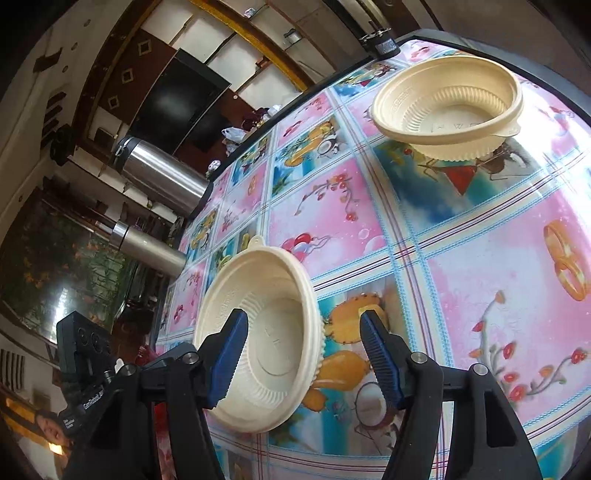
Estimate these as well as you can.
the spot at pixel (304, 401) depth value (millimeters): 147
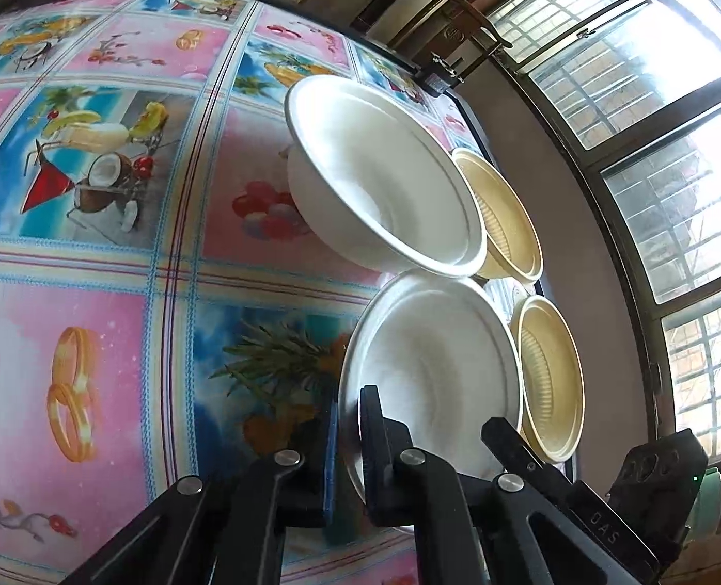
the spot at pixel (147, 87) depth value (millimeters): 147
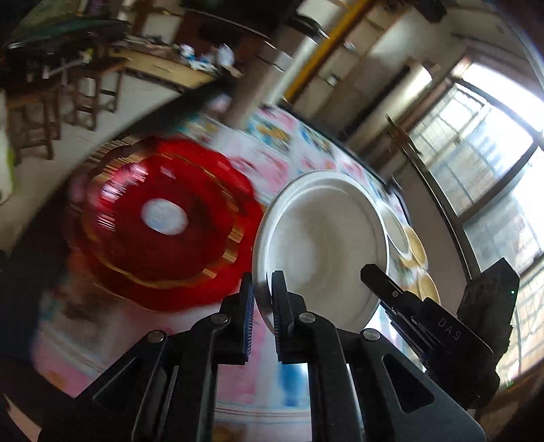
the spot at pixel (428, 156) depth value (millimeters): 1542
